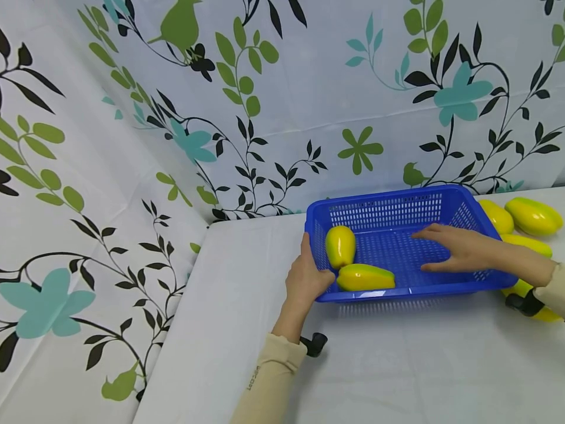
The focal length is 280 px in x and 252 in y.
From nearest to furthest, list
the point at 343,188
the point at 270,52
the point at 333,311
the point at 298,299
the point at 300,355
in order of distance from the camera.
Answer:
the point at 300,355
the point at 298,299
the point at 270,52
the point at 333,311
the point at 343,188

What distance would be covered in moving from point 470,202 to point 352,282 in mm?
299

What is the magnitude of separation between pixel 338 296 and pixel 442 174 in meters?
0.431

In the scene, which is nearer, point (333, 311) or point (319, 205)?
point (333, 311)

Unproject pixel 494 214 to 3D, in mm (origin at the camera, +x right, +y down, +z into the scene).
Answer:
(441, 7, 550)

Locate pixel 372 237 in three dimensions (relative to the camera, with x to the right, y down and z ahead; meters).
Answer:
(0.211, 0.068, 0.650)

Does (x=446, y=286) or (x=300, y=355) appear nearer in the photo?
(x=300, y=355)

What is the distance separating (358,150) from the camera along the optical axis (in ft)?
2.073

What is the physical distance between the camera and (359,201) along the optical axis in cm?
62.9

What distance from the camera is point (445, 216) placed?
610 mm

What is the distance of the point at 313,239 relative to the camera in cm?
57.6

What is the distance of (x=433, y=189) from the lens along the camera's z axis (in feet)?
1.928

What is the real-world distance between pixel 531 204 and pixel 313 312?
51.5cm

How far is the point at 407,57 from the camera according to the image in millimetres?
479

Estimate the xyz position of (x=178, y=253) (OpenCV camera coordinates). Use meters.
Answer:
(-0.246, 0.111, 0.707)

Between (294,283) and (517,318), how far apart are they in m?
0.388

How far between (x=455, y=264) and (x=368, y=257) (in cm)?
22.1

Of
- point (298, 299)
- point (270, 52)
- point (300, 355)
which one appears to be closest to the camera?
point (300, 355)

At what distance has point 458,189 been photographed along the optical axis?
56.3 centimetres

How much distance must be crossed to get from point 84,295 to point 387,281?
49.8cm

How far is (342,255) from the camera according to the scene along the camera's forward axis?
58.4 centimetres

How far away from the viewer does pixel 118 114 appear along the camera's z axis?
0.592 metres

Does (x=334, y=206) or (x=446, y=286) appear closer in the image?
(x=446, y=286)
